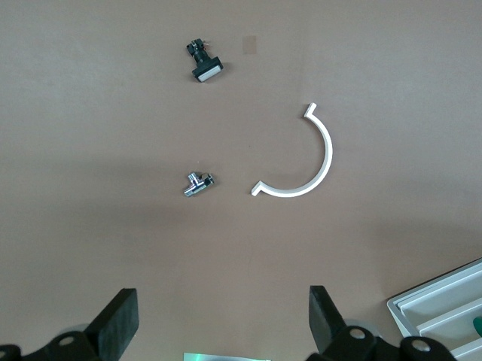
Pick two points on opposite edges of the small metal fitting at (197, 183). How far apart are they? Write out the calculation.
Physical size: about 3.7 cm
Opposite edges: (191, 172), (201, 190)
Apparent size = sqrt((201 - 191)^2 + (190 - 172)^2) = 21 px
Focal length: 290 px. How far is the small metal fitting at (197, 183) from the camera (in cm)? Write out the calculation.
Depth = focal length * physical size / apparent size = 290 * 3.7 / 21 = 51.1 cm
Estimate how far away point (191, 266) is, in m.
0.590
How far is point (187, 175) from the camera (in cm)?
54.9
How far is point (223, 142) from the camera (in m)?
0.533
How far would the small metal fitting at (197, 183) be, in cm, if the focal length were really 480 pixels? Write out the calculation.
Depth = focal length * physical size / apparent size = 480 * 3.7 / 21 = 84.6 cm
